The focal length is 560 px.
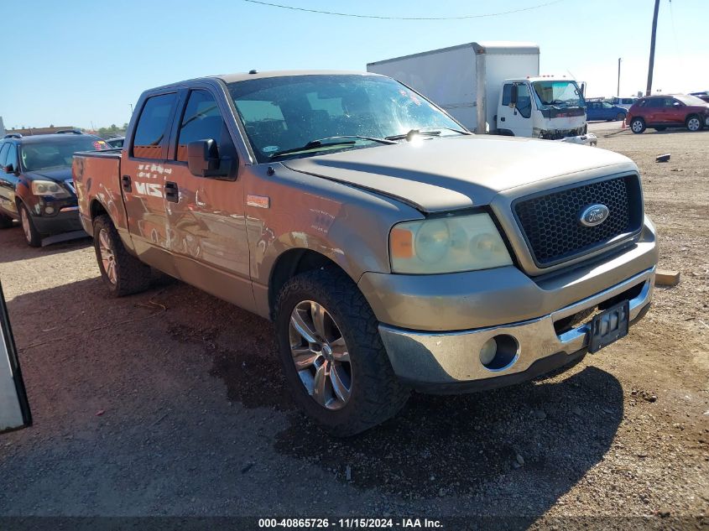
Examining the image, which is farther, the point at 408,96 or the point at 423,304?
the point at 408,96

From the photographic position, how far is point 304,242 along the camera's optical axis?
288 cm

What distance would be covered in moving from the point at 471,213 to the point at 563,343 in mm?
731

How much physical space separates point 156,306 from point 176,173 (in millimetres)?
1898

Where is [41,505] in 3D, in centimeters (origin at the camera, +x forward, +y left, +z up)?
(267, 150, -115)

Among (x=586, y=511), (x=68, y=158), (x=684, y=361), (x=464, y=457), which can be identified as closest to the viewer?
(x=586, y=511)

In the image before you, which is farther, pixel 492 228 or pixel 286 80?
pixel 286 80

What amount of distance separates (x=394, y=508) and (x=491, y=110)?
1600cm

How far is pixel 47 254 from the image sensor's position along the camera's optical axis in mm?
8422

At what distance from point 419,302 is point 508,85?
15.6 metres

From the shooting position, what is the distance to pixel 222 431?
318 cm

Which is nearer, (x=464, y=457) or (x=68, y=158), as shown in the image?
(x=464, y=457)

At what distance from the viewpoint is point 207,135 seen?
3.83 metres

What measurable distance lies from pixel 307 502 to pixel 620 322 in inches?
69.1

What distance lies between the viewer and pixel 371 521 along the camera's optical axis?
7.88 ft

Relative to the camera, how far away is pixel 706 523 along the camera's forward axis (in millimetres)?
2232

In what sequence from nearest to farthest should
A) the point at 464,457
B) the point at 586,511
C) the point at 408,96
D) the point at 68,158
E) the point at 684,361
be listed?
1. the point at 586,511
2. the point at 464,457
3. the point at 684,361
4. the point at 408,96
5. the point at 68,158

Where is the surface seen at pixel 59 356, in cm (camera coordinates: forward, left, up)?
(445, 234, -72)

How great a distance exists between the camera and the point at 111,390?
3.80 m

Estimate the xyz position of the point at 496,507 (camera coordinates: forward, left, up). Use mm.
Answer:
(2408, -610, -1043)

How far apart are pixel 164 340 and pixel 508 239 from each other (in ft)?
10.5

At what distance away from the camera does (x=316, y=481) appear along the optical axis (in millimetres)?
2676

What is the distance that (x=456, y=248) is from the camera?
2.44 meters
